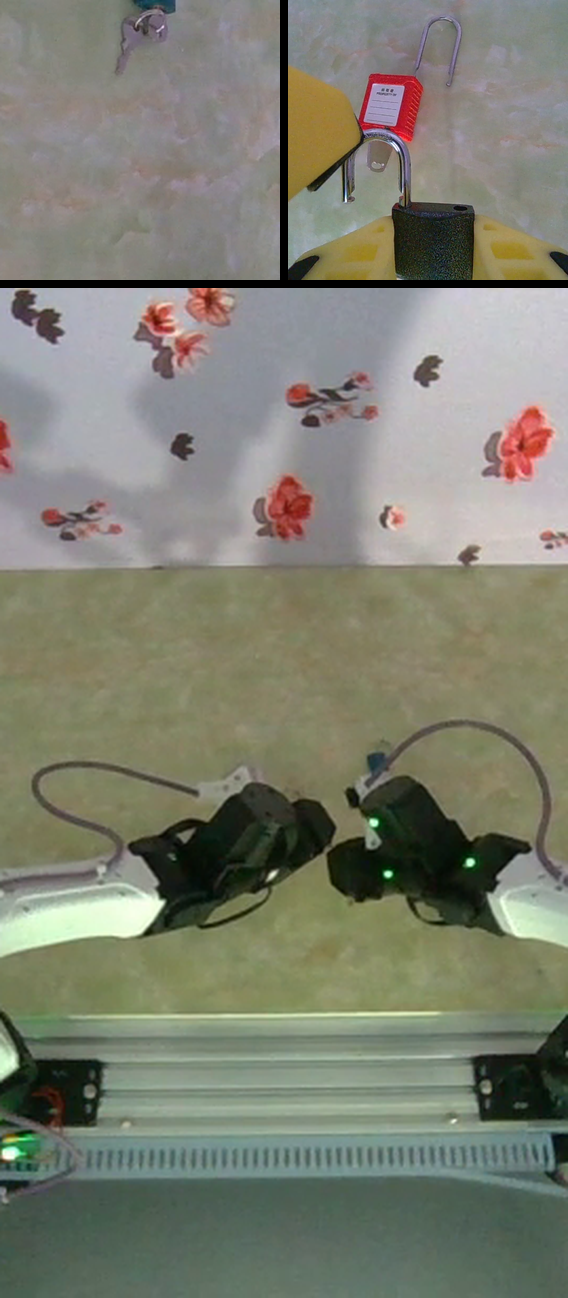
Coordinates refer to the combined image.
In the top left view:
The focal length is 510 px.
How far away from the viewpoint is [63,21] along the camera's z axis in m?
0.209

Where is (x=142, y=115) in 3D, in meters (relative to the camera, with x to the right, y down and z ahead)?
(0.001, -0.012, 0.249)

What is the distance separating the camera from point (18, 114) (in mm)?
190

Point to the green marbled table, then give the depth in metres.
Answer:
[253,168], 0.338 metres

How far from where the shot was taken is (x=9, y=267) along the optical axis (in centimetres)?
18.6

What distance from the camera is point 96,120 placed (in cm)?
22.3

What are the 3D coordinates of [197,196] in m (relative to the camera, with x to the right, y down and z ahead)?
(0.032, 0.032, 0.286)

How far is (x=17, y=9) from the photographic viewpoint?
7.50 inches

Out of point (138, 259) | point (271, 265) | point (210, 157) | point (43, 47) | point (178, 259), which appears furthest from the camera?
point (271, 265)

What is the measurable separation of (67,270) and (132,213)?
46 mm

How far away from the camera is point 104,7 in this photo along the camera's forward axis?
0.748 ft

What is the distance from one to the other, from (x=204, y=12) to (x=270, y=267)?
0.588ft

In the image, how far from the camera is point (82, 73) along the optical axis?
0.217 m

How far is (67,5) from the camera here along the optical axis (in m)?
0.211

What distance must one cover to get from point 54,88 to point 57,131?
17mm

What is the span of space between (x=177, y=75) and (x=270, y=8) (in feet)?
0.404

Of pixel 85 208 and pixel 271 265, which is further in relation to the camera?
pixel 271 265

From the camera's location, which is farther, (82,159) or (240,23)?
(240,23)
